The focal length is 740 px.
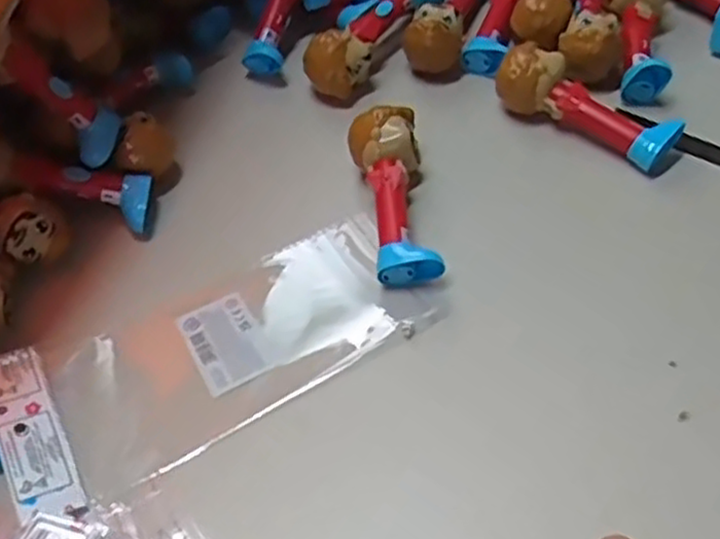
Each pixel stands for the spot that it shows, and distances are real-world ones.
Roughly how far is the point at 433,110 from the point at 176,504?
0.318 m

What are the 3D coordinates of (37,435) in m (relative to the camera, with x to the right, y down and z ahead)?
(-0.162, 0.083, 0.372)

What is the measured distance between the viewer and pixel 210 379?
0.404 m

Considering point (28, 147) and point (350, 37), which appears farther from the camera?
point (350, 37)

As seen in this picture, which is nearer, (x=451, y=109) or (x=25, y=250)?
(x=25, y=250)

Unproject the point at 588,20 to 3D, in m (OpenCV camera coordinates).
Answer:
(0.157, -0.171, 0.508)

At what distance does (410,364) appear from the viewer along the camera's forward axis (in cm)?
40.5

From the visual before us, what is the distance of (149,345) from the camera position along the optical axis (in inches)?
16.63

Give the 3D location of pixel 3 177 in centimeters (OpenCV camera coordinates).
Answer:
(-21.1, -5.5, 44.0)

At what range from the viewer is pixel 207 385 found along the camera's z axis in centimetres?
40.1

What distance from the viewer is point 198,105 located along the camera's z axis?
1.823 feet

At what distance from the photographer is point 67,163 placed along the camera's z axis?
1.530ft

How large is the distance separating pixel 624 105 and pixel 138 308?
35.2cm

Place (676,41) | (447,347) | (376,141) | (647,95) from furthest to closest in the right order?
(676,41) → (647,95) → (376,141) → (447,347)

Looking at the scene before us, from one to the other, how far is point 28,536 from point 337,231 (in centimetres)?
23.6

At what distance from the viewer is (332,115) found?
53.2cm

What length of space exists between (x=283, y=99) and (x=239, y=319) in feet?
0.653

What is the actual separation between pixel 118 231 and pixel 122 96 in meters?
0.104

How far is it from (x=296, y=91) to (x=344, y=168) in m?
0.091

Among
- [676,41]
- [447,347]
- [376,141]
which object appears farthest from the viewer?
[676,41]

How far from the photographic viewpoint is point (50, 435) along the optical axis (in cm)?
37.4

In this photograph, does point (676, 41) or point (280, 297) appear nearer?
point (280, 297)

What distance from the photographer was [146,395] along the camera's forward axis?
0.402 metres
